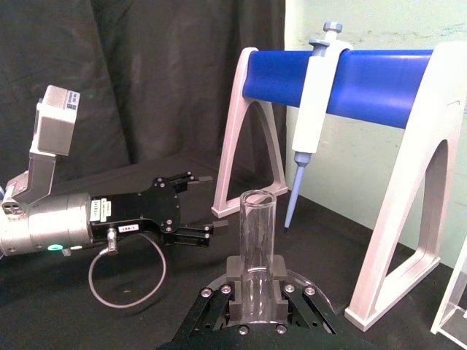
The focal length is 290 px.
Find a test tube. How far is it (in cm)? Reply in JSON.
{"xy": [257, 203], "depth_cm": 13.2}
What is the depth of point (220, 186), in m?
0.517
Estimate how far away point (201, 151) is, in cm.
79.1
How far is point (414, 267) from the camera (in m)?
0.366
